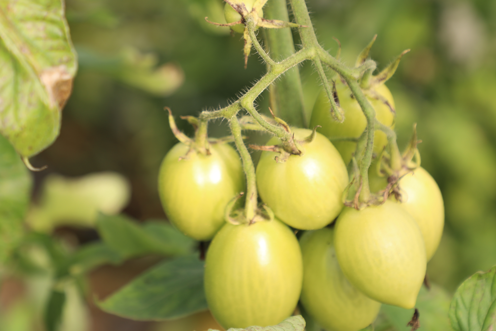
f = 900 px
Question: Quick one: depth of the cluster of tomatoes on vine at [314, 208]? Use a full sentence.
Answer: The distance between the lens and the cluster of tomatoes on vine at [314, 208] is 335 mm.

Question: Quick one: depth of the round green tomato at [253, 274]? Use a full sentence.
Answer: The distance between the lens and the round green tomato at [253, 274] is 330 mm.

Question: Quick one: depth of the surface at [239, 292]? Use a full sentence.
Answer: The distance between the lens and the surface at [239, 292] is 336 mm.

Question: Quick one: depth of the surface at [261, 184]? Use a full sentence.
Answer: The distance between the lens and the surface at [261, 184] is 340 mm.

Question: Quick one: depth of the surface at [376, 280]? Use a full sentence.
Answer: The distance between the lens and the surface at [376, 280] is 327 mm.

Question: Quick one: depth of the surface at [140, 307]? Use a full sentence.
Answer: The distance between the lens and the surface at [140, 307] is 396 mm.

